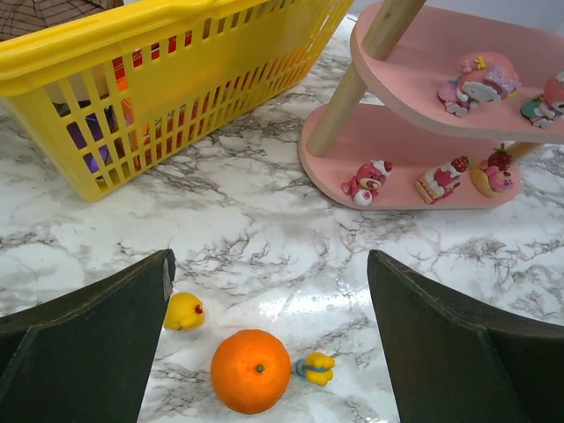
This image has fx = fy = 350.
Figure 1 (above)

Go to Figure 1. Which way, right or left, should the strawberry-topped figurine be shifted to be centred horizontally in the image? Left
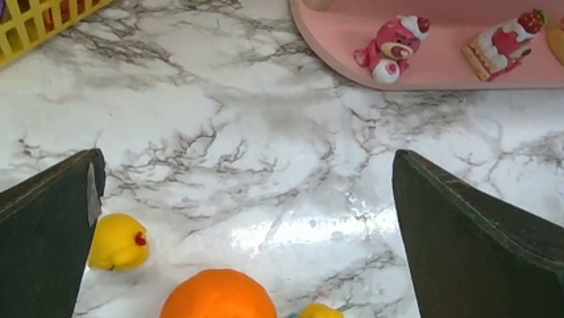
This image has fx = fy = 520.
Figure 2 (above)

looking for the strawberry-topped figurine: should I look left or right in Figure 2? Right
